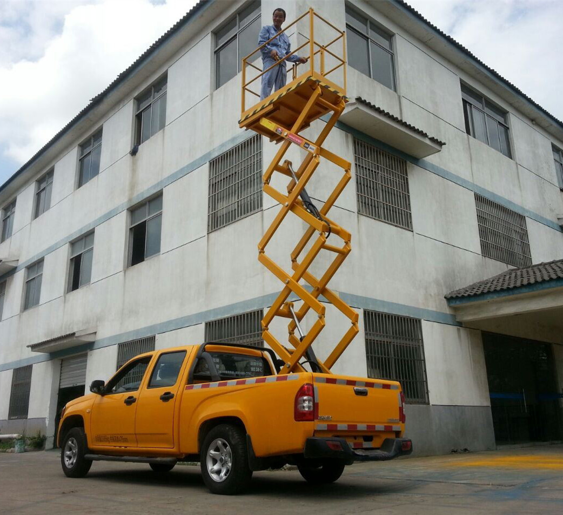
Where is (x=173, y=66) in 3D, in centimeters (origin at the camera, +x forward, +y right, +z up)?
(1678, -313, 551)

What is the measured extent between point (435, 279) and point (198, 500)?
31.2 ft

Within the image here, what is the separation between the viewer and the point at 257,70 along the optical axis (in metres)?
12.9

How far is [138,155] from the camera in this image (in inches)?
681

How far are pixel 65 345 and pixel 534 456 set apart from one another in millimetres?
13288

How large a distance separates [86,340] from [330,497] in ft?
40.1

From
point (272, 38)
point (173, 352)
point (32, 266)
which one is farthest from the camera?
point (32, 266)

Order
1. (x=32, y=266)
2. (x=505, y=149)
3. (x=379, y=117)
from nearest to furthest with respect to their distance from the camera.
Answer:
(x=379, y=117) → (x=505, y=149) → (x=32, y=266)

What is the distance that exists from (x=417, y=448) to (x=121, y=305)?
28.6 ft

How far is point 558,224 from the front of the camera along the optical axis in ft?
66.1

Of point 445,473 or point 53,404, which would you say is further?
point 53,404

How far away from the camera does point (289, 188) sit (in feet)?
30.2

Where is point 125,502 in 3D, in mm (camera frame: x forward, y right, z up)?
(6031, -1621, -2543)

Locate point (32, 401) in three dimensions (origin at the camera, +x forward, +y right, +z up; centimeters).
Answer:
(1939, -834, -480)

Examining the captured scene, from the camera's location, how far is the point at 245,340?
38.8ft

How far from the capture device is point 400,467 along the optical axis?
31.6 ft

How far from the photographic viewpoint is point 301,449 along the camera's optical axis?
5828mm

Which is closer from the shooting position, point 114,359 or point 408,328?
point 408,328

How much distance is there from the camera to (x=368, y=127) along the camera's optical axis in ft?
43.4

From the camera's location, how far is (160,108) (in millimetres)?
17109

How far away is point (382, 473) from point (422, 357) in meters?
4.52

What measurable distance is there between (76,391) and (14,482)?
1002 cm

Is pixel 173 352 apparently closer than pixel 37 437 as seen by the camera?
Yes
